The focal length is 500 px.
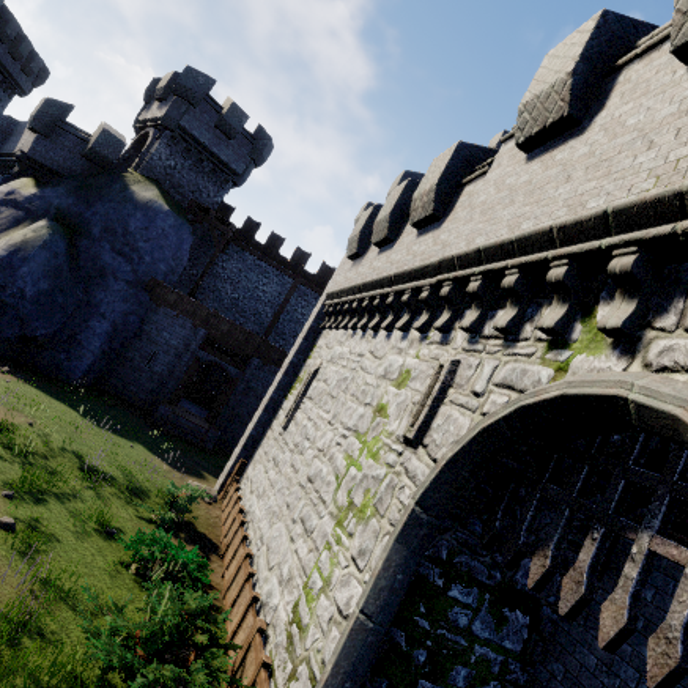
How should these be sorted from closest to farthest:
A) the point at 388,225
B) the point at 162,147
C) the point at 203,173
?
1. the point at 388,225
2. the point at 162,147
3. the point at 203,173

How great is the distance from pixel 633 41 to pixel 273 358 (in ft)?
71.2

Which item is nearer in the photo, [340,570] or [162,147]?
[340,570]

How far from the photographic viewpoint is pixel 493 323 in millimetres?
7085

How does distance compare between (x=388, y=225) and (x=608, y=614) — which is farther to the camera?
(x=388, y=225)

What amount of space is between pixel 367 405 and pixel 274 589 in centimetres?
393

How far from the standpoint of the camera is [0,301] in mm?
20431

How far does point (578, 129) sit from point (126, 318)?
22075 millimetres

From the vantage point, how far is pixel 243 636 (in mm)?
9840

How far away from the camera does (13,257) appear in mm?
21123

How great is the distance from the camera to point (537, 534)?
6.92m

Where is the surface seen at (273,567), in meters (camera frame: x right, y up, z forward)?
(-1.45, -4.56, 10.82)

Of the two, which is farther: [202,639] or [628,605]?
[202,639]

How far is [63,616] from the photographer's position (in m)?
8.75

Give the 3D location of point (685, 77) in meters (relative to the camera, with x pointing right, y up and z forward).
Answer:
(3.78, 2.95, 5.31)

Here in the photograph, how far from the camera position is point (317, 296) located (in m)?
34.2

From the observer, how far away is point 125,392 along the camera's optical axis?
81.7 feet

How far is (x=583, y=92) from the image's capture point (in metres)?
6.98

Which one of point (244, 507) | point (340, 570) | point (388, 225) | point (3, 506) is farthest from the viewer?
point (244, 507)

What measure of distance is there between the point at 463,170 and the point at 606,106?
14.6ft

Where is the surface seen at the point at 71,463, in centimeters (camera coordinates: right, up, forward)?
(-765, -330, 1455)

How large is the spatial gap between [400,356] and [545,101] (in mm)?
5286

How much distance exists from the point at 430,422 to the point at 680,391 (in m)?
4.07
